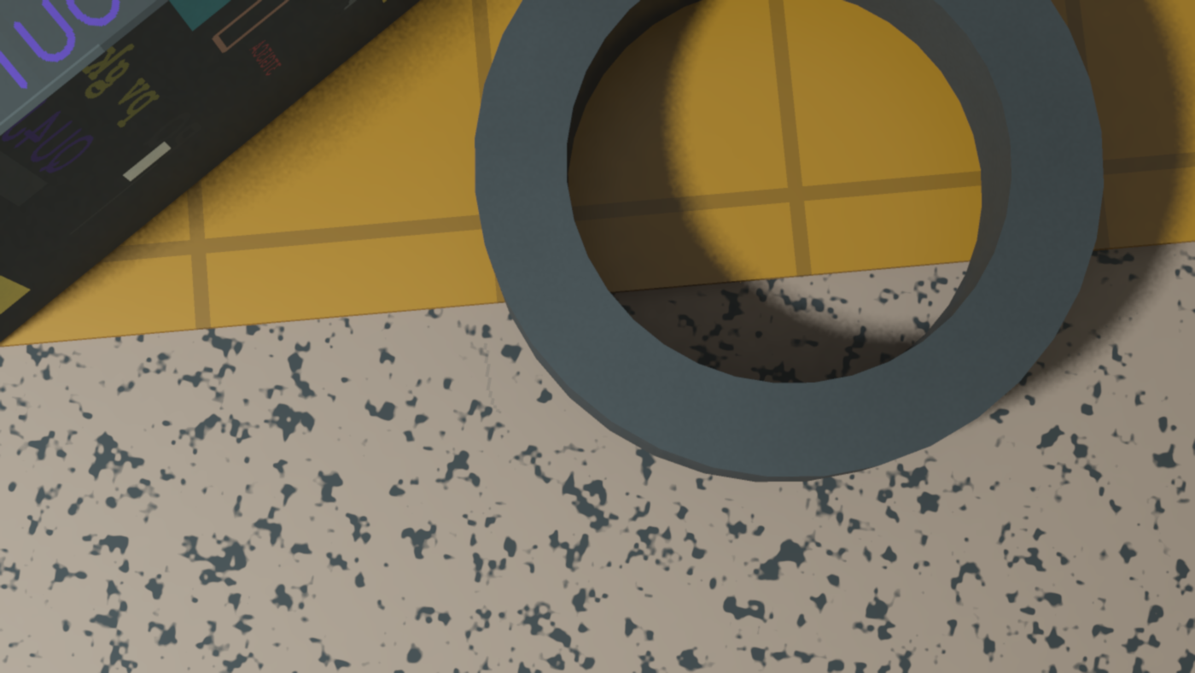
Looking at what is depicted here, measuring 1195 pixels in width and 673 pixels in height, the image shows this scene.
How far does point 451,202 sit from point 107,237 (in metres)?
0.061

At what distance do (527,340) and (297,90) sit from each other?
0.062 m

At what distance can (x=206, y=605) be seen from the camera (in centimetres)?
33.1

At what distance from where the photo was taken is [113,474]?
33.3cm

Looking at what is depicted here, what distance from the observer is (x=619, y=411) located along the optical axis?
1.013ft

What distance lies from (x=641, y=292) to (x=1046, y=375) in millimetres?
76

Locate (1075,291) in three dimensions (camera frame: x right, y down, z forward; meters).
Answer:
(0.081, -0.008, 0.312)

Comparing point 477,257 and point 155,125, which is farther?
point 477,257

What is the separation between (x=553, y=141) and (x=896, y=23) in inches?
2.82

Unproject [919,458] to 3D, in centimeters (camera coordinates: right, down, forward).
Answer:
(5.8, 2.2, 33.4)

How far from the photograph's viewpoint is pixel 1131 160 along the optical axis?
1.111ft

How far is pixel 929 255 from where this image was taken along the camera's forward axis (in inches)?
13.25

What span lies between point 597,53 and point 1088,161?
0.282 feet

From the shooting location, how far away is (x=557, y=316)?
1.019 ft

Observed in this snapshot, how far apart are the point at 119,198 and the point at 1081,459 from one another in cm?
17.7

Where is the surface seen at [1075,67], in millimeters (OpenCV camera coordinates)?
(82, -46, 316)

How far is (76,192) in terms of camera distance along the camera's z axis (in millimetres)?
297

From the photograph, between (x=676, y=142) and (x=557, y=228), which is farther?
(x=676, y=142)

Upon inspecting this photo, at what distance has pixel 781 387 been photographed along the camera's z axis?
0.309 meters

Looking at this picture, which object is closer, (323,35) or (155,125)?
(155,125)

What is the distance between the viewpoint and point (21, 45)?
25.9cm
